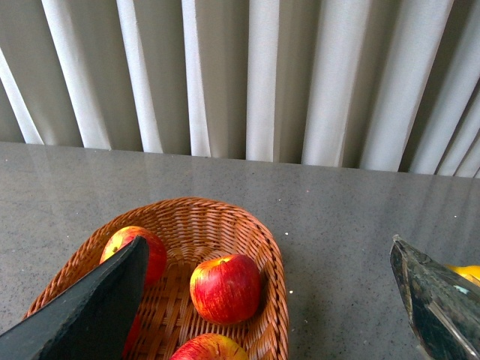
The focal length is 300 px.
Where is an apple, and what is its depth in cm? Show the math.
Position in the image: (226, 283)
Edges: (192, 299), (260, 282)
Apparent size = sqrt((260 - 192)^2 + (299 - 282)^2) = 70 px
True size ≈ 7.1 cm
Distance from the camera = focal length * true size / apparent size = 300 * 7.1 / 70 = 30.4 cm
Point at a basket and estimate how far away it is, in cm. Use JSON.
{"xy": [199, 229], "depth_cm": 43.4}
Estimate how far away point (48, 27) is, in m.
0.62
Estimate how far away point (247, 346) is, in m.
0.30
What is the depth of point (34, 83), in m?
0.66
